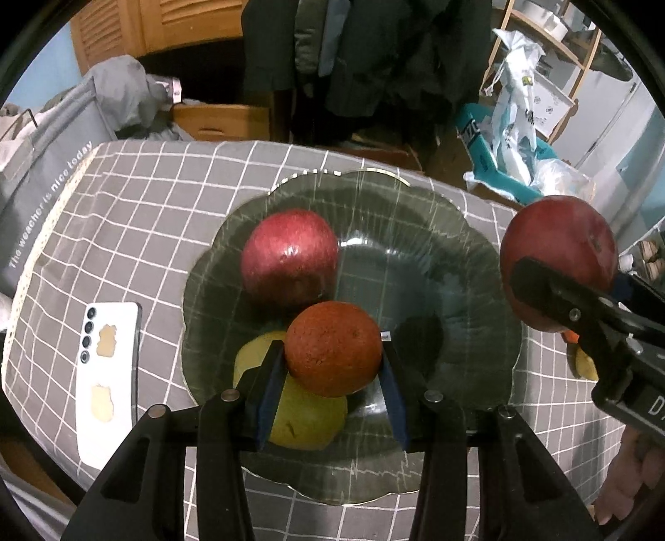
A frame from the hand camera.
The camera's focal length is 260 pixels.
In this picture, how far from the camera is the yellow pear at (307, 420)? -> Around 119 millimeters
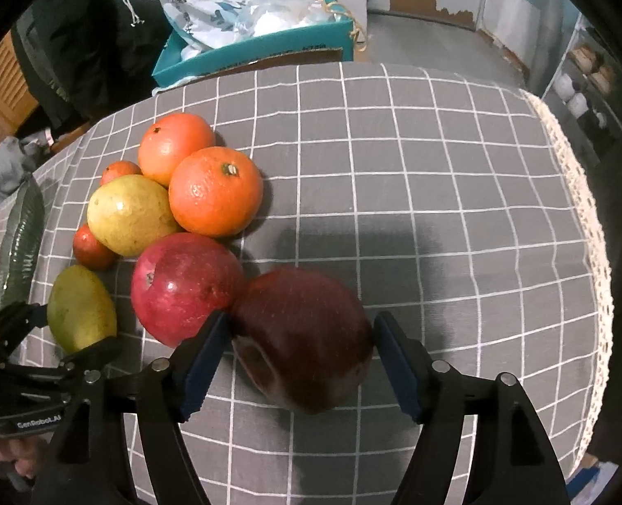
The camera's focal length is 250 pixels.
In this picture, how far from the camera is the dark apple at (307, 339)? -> Around 84 millimeters
